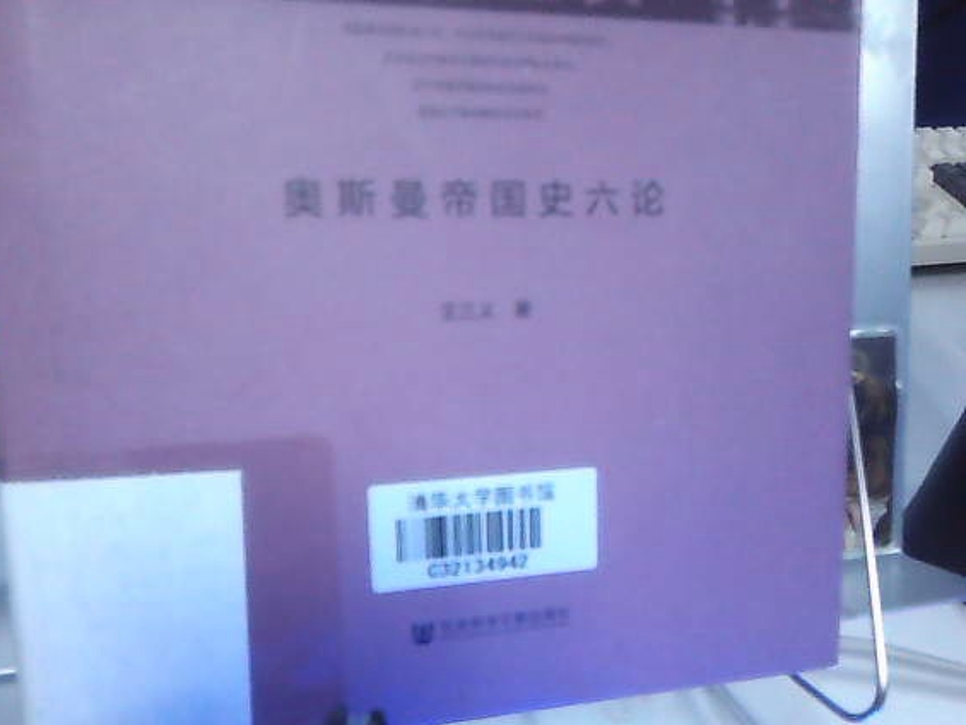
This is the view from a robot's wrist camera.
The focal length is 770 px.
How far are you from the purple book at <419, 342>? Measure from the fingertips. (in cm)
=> 5.9 cm
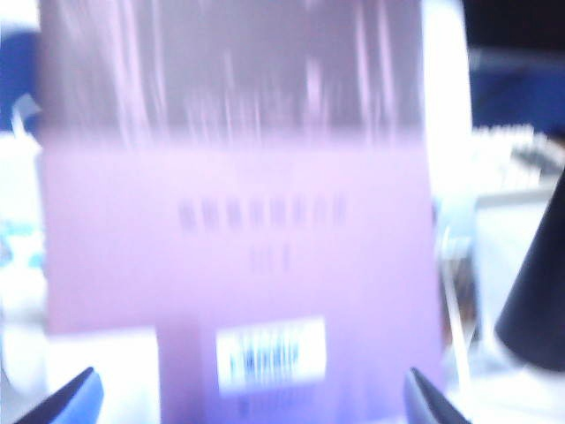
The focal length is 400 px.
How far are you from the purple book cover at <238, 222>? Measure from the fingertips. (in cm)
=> 6.4 cm
